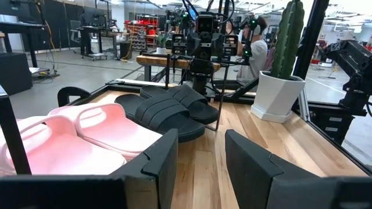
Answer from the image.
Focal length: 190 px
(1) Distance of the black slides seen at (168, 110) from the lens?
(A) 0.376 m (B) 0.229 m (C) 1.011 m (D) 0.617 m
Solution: A
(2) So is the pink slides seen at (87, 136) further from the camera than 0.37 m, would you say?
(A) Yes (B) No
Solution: B
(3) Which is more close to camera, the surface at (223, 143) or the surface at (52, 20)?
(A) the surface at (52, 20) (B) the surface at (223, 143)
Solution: B
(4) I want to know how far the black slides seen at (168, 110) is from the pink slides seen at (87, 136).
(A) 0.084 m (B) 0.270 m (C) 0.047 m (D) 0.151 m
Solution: D
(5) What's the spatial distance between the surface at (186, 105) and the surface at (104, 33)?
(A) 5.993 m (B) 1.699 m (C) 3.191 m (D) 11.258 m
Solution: A
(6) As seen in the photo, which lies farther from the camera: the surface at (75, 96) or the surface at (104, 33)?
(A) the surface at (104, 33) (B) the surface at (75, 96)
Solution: A
